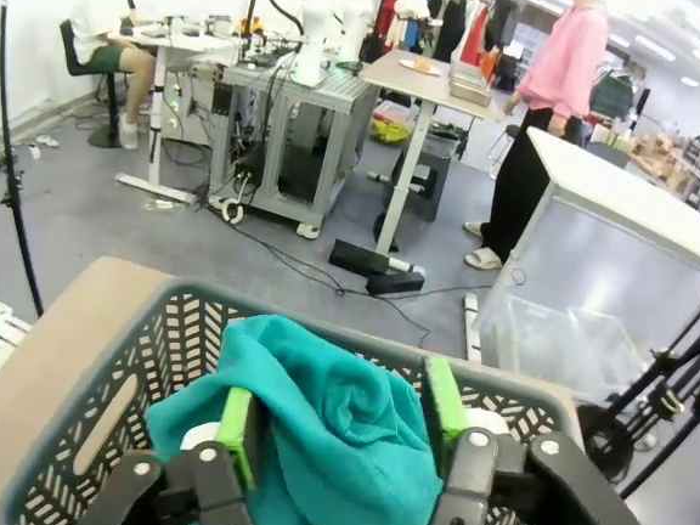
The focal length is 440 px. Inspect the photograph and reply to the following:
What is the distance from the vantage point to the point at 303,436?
0.130m

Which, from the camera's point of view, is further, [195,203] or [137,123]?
[137,123]

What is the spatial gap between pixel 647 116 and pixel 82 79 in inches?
274.45

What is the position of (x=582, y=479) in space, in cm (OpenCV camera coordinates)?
(5.3, 4.9, 8.2)

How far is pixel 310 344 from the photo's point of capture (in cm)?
16.3

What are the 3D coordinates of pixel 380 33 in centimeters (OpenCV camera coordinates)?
(25.9, -201.7, 353.9)

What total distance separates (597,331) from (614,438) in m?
0.645

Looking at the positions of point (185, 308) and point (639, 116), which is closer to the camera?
point (185, 308)

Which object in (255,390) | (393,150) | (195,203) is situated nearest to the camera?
(255,390)

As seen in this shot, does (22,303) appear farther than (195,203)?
No

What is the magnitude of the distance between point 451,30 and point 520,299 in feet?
8.501

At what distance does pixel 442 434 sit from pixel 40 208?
233.6 centimetres

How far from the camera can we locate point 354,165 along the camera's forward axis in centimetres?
286.2

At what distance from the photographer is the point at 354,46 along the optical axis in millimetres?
2508

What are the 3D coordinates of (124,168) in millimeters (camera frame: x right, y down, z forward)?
(-1290, -542, 2274)

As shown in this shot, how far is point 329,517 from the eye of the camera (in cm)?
13.3

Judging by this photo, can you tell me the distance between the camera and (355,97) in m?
1.831

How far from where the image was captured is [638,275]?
1.862m

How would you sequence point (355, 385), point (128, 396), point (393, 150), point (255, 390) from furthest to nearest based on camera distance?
point (393, 150) → point (128, 396) → point (355, 385) → point (255, 390)

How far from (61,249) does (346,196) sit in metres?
1.634

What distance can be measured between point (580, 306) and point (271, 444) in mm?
2240

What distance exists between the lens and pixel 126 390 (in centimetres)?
26.2

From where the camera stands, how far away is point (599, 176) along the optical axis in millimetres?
1391
